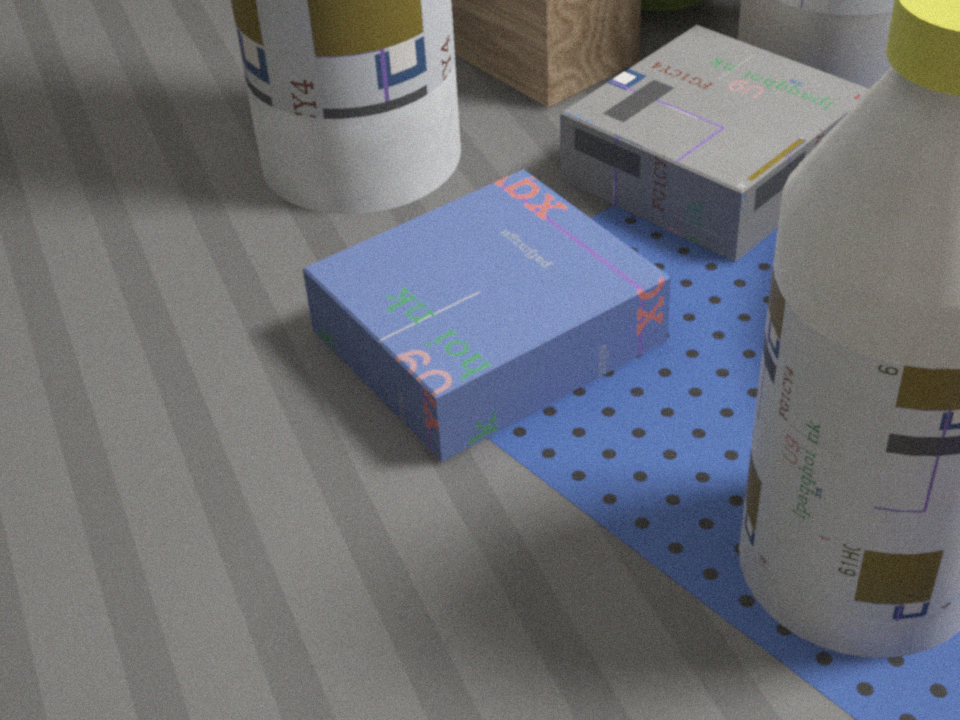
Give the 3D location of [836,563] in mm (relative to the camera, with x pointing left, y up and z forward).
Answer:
(-84, -48, 326)

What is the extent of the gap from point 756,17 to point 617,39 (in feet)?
0.18

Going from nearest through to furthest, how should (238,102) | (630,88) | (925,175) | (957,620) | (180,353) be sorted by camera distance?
(925,175)
(957,620)
(180,353)
(630,88)
(238,102)

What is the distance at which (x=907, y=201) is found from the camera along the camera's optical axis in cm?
26.7

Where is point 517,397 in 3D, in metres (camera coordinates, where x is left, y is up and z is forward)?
(-0.011, -0.011, 0.406)

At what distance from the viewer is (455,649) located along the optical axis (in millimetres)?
353

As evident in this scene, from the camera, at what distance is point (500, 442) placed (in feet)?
1.33

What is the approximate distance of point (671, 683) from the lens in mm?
342

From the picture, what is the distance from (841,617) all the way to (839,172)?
118mm

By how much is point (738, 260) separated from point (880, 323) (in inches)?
7.53

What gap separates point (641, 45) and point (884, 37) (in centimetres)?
10.5

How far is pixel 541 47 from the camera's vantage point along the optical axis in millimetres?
526

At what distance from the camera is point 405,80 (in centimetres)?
46.8

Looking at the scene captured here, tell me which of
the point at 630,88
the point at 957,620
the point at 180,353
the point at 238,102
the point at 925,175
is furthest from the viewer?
the point at 238,102

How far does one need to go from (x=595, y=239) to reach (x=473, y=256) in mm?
39

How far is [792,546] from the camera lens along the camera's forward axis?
1.092ft

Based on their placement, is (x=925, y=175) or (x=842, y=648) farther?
(x=842, y=648)

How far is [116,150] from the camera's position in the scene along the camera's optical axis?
53.6cm

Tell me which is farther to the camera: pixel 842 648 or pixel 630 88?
pixel 630 88

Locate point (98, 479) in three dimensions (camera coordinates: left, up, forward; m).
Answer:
(0.112, -0.035, 0.404)

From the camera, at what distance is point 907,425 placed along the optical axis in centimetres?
29.1

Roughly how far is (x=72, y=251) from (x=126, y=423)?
0.10 meters
